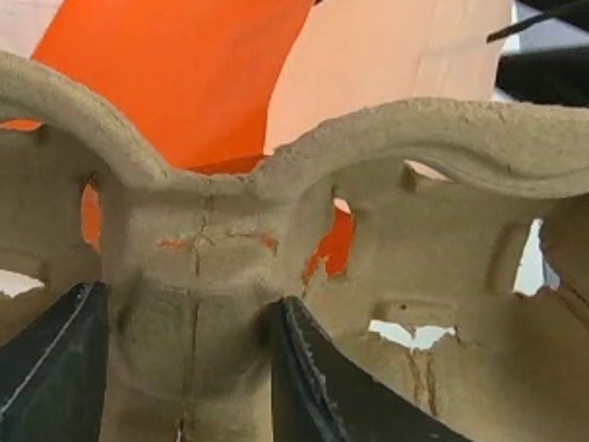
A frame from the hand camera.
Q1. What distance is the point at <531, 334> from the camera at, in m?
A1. 0.176

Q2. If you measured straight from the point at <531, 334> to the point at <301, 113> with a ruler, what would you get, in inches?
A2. 4.7

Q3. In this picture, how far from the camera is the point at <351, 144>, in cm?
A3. 12.7

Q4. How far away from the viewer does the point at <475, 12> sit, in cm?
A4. 34.6

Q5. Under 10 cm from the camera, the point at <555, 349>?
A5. no

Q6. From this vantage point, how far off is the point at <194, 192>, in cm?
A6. 13.2

